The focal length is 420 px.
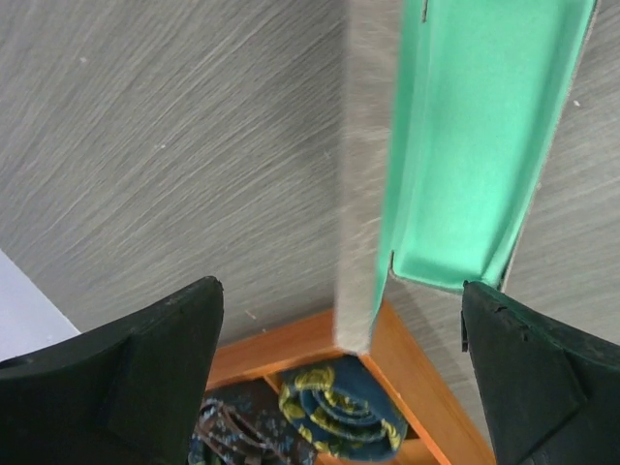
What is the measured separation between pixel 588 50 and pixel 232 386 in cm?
29.1

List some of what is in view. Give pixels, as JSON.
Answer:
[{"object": "grey case wall", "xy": [364, 174]}, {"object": "rolled blue-yellow tie", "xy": [345, 397]}]

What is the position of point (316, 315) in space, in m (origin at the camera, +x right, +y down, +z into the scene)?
(0.005, 0.062, 0.314)

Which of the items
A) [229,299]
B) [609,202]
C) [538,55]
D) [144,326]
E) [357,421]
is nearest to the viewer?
[144,326]

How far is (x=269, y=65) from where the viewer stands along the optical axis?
231 millimetres

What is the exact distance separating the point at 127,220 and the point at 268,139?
6.37 inches

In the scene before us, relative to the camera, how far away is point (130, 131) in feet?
0.985

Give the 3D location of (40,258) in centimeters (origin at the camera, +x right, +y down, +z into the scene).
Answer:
(-26.7, 2.6, 43.9)

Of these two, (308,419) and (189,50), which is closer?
(189,50)

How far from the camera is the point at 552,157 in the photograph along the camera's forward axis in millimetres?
192

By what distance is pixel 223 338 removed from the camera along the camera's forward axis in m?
0.379

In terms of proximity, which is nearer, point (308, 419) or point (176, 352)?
point (176, 352)

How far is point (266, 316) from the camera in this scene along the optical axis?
1.115ft

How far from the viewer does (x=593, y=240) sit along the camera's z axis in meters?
0.202

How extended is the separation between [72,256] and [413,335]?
0.325 m

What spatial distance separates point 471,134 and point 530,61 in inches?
1.53

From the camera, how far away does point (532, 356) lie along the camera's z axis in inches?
3.45

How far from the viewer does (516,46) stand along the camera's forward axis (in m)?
0.172
